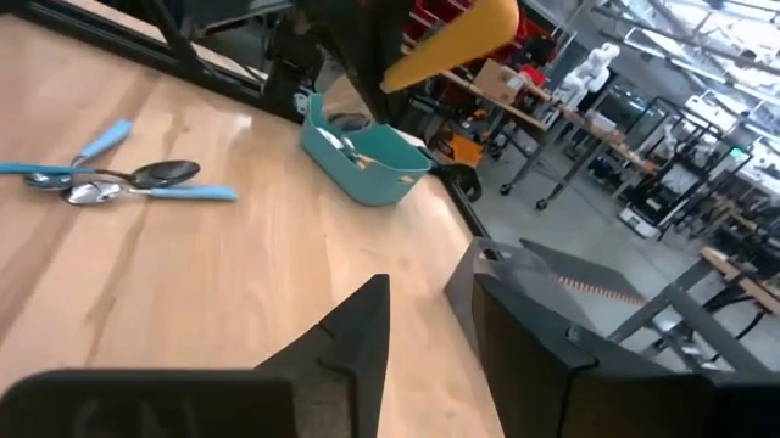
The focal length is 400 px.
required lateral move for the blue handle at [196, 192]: Left
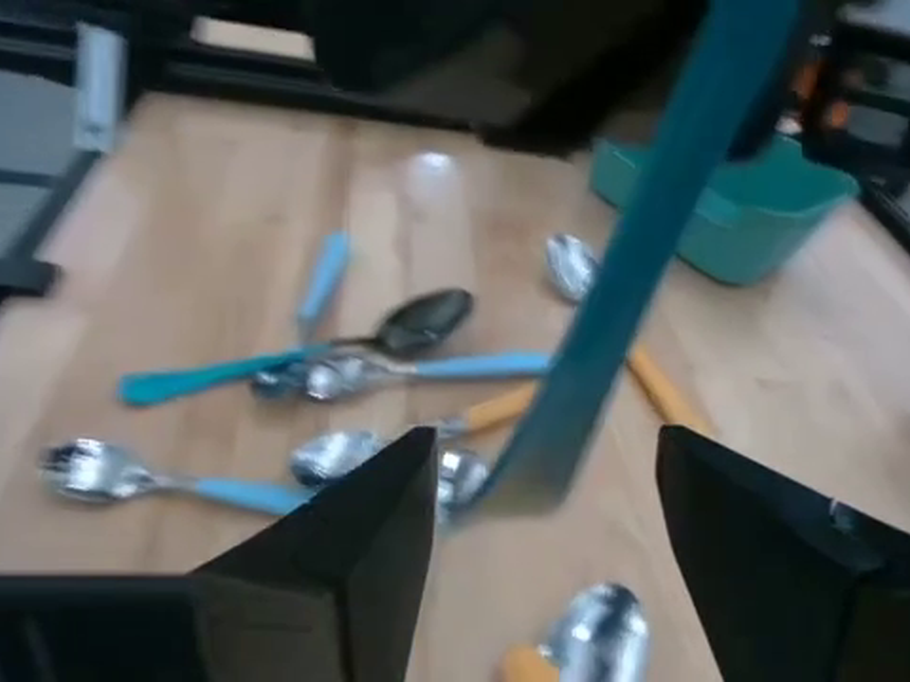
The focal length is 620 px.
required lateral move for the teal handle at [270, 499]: Left
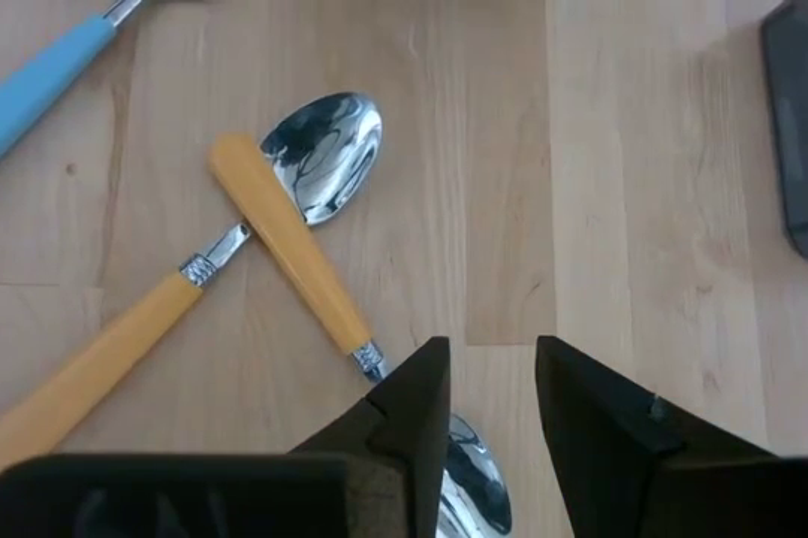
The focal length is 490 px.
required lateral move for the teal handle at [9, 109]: Left
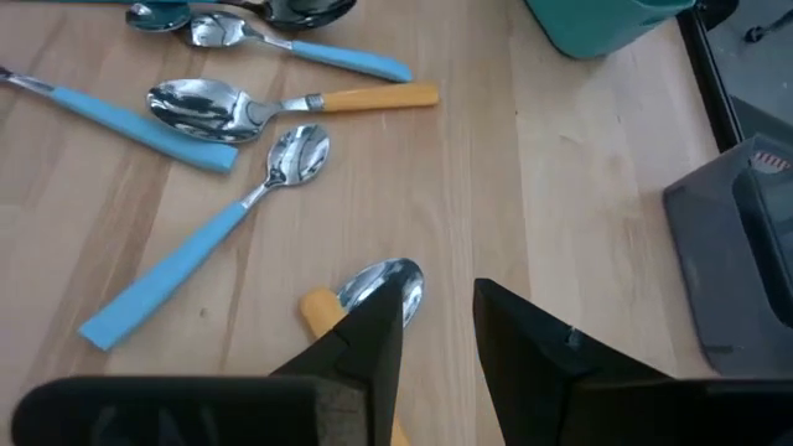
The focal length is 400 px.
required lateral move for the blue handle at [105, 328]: Left
